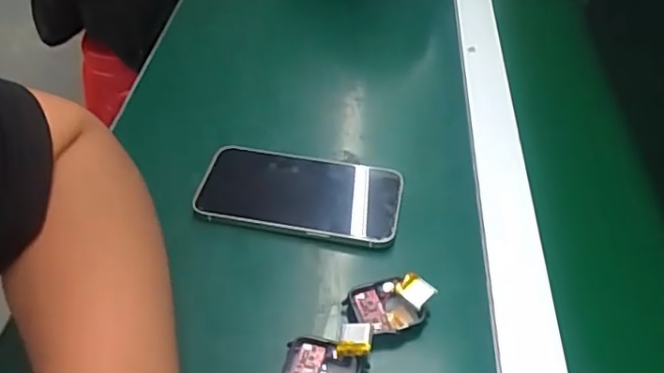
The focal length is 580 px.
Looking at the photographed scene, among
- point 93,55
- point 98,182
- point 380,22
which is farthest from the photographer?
point 93,55

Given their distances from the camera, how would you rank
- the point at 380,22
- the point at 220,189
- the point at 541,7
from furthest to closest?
the point at 541,7 → the point at 380,22 → the point at 220,189

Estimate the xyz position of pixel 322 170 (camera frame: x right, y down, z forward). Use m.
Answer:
(-0.007, -0.012, 0.435)

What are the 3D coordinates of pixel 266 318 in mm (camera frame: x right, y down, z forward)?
(-40, 81, 353)

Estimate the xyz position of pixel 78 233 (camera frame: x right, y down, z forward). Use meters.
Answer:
(-0.130, 0.024, 0.295)

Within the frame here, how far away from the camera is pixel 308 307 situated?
0.360 m

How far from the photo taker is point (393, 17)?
0.678 meters

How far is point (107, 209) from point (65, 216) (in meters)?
0.024

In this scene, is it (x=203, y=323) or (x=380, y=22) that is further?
(x=380, y=22)

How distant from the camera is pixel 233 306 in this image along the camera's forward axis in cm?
35.8

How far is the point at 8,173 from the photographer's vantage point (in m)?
0.288

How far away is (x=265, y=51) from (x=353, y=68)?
0.120 metres

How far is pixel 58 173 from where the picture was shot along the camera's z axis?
1.003ft

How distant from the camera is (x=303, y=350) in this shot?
0.336 metres

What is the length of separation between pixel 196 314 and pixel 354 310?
0.097 m

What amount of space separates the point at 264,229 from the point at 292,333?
3.35 inches

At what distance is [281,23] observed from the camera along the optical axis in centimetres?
73.9

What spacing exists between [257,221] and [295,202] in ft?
0.100

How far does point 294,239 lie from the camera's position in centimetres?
40.3

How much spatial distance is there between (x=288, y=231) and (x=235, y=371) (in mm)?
105

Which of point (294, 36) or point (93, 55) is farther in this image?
point (93, 55)

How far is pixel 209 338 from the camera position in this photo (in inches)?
13.50

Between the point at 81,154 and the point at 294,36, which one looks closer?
the point at 81,154
